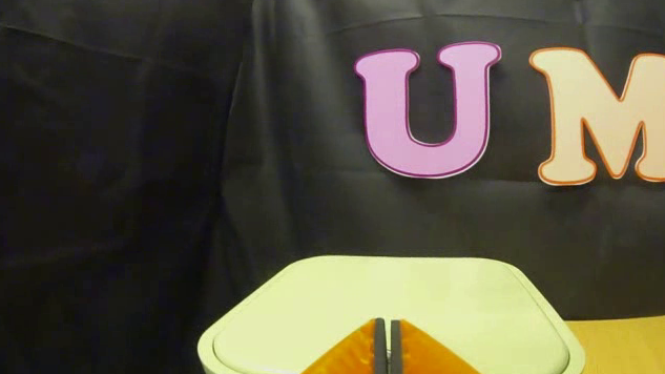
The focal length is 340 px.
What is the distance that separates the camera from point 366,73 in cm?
67.0

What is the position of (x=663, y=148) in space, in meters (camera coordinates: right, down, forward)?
(0.606, -0.079, 0.392)

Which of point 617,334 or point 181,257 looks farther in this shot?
point 181,257

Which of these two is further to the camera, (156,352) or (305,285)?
(156,352)

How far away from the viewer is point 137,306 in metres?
0.549

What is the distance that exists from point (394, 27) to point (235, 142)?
0.478 m

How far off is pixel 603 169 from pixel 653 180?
0.387 feet

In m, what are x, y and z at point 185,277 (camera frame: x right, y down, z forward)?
(-0.340, 0.229, 0.685)

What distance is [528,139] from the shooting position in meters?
0.531

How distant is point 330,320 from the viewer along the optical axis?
0.175m

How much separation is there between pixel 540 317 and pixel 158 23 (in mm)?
739

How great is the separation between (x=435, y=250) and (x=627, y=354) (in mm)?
463

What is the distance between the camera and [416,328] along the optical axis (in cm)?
13.7

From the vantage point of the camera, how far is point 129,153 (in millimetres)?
530

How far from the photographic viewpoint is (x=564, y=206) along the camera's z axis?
0.514m

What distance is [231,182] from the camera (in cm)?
81.8

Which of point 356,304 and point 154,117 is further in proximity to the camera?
point 154,117
